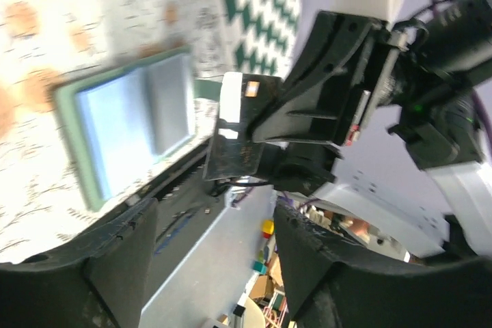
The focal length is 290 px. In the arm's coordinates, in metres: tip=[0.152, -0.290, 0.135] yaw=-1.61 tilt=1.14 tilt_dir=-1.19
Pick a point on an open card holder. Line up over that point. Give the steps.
Open card holder: at (125, 130)
Going straight down, the gripper lands at: (51, 155)
Gap right in the image ≈ 0.063 m
Gap up in the image ≈ -0.002 m
Image right, in the arm's axes = (cos(yaw), sin(yaw)) = (cos(-1.61), sin(-1.61)) = (-0.039, -0.999)
Image up, in the arm's axes = (-sin(yaw), cos(yaw)) = (0.999, -0.039)
Move = gap right × image right + gap up × image up = 0.063 × (-0.039, -0.999) + (-0.002) × (0.999, -0.039) = (-0.004, -0.063) m
Goal = tip + move = (0.152, -0.290) + (-0.004, -0.063) = (0.148, -0.353) m
Length of the move = √((-0.004)² + (-0.063)²) = 0.063 m
Lined up before moving (within 0.02 m)? 0.063 ≥ 0.02, so no
